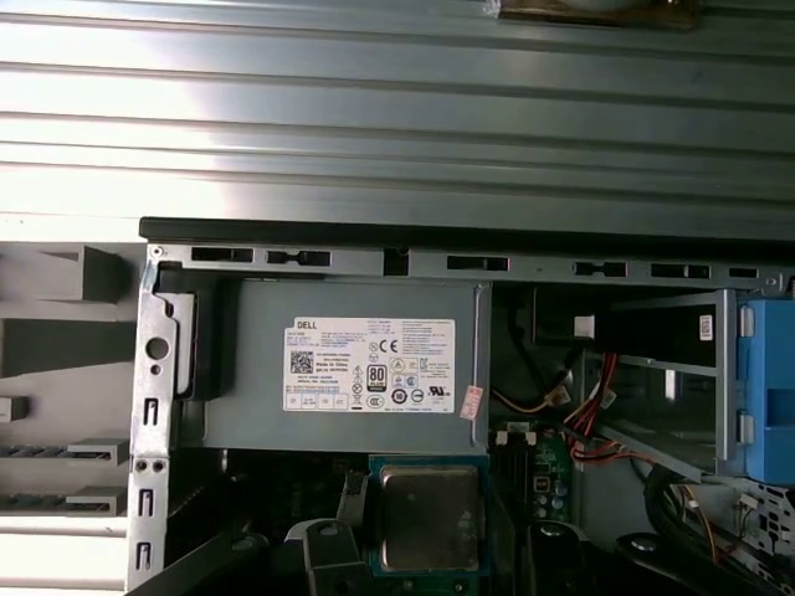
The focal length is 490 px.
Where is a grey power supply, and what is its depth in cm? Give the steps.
Location: (357, 365)
Edges: (236, 362), (487, 369)
Apparent size = √((487 − 236)² + (369 − 362)²) = 251 px
Actual size ≈ 11.4 cm
Distance from the camera = focal length × actual size ÷ apparent size = 490 × 11.4 ÷ 251 = 22.3 cm
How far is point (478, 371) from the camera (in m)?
0.22
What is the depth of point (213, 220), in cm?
21.0
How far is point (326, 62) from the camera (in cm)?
39.2
